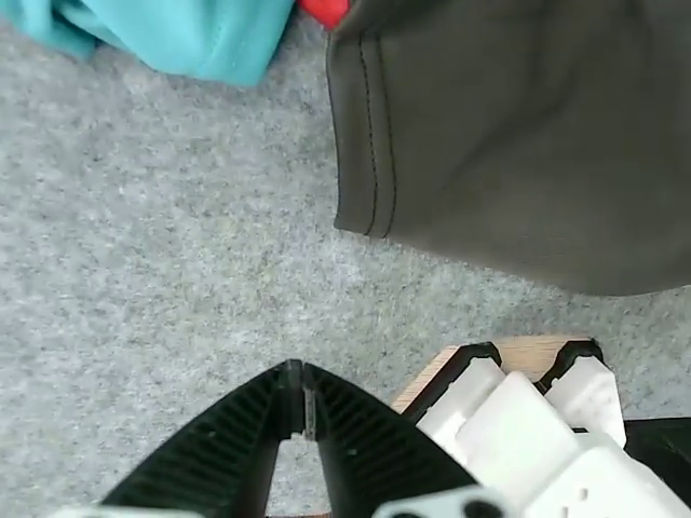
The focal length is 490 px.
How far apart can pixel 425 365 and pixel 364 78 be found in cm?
15.8

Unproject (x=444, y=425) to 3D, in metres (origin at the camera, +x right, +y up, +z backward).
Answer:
(0.054, -0.084, -0.242)

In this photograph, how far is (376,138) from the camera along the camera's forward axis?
0.182m

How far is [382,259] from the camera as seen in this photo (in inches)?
8.88

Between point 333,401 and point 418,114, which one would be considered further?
point 418,114

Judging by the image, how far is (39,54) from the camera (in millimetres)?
158

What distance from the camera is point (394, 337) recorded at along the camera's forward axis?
0.251 m

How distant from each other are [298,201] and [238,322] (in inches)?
2.63

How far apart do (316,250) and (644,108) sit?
144mm

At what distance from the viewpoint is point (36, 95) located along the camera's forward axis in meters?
0.164

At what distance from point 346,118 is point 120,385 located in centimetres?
16.5

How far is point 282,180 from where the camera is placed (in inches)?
7.71

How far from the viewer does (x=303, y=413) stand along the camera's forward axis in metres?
0.114

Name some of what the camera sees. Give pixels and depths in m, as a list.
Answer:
- plain wooden board (518, 353): 0.271 m

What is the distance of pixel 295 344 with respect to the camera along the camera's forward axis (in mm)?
241

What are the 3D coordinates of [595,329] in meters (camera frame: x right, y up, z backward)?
(0.144, -0.042, -0.273)

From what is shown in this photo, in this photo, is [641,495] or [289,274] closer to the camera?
[641,495]

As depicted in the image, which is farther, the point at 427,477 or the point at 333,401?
the point at 333,401
